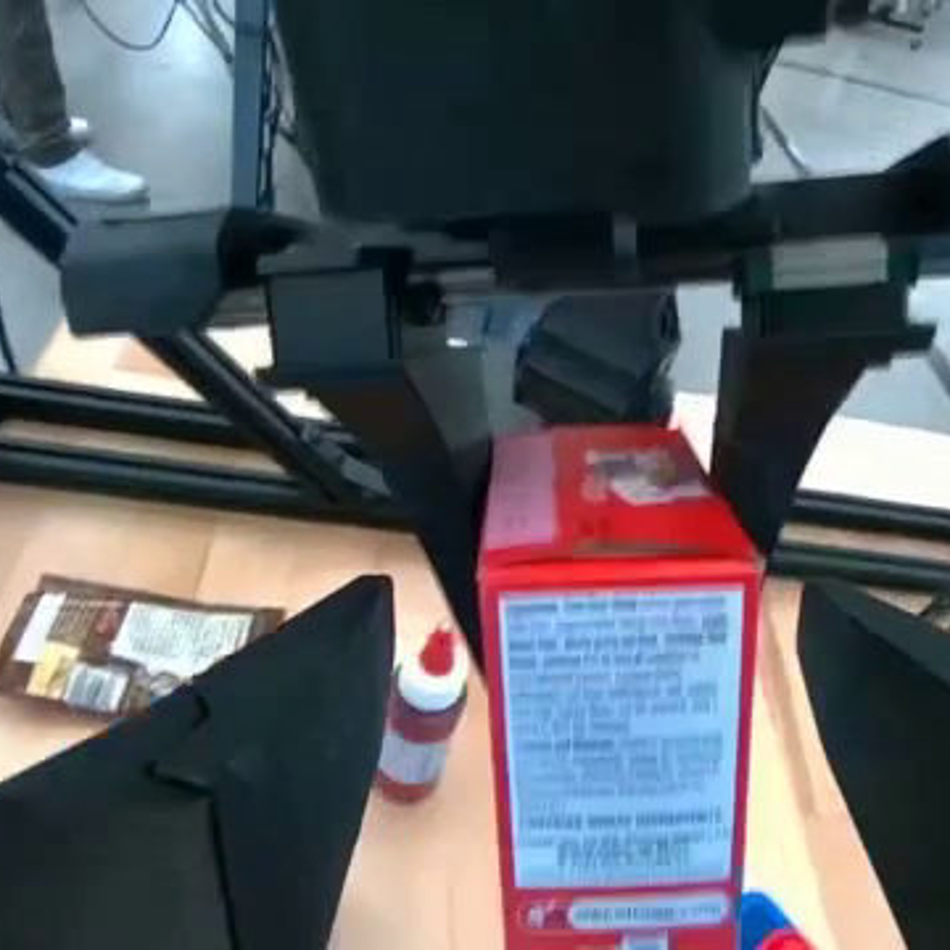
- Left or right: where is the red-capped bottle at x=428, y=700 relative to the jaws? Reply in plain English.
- The red-capped bottle at x=428, y=700 lies to the gripper's left.
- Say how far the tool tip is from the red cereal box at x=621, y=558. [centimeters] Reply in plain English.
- Measured at the fingertips, my distance to the red cereal box at x=621, y=558 is 2.3 cm.
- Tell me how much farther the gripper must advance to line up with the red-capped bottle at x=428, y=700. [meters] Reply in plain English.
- The forward distance from the fingertips along the gripper's axis to the red-capped bottle at x=428, y=700 is 0.204 m.
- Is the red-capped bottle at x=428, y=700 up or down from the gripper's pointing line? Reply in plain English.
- For pointing at the red-capped bottle at x=428, y=700, the required vertical shift in the tool frame is down.
